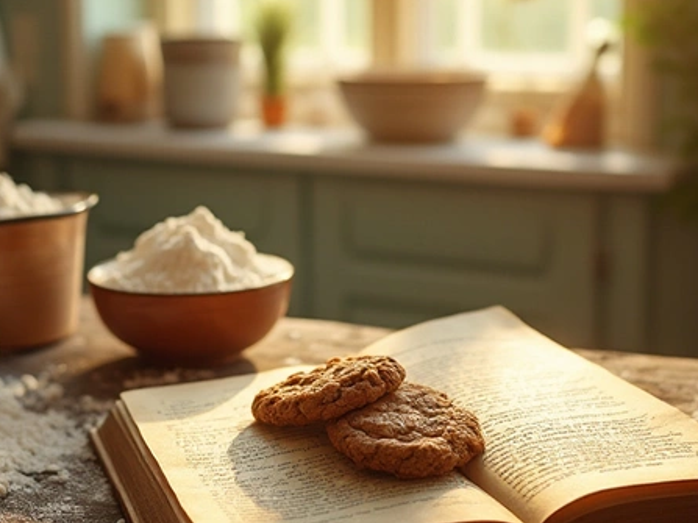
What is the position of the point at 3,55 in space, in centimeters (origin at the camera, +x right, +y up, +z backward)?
(-87, 52, -312)

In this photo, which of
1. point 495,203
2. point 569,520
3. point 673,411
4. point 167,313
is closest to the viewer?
point 569,520

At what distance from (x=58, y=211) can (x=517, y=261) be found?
1214 millimetres

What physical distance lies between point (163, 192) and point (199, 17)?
65 cm

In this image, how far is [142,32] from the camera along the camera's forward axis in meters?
3.02

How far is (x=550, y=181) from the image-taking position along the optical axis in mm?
2307

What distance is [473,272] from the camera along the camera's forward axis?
2.44m

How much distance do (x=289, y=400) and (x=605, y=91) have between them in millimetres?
1705

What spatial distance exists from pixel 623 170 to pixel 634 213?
0.09m

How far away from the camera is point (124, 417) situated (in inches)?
41.3

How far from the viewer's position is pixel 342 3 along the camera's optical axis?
9.90 ft

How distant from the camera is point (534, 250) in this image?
7.81 feet

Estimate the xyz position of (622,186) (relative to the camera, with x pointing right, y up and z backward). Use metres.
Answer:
(0.50, 0.14, -2.27)

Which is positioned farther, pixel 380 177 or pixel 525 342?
pixel 380 177

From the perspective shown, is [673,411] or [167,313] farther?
[167,313]

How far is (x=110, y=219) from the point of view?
2853 millimetres

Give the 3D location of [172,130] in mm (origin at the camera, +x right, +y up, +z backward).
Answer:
(-408, 303, -2866)

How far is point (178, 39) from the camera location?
109 inches

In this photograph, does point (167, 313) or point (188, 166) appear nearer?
point (167, 313)

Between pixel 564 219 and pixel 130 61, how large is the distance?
47.1 inches

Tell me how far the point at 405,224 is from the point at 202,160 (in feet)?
1.61

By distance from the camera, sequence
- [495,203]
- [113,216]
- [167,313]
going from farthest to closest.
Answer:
[113,216]
[495,203]
[167,313]

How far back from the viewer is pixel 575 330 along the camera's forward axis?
238 cm
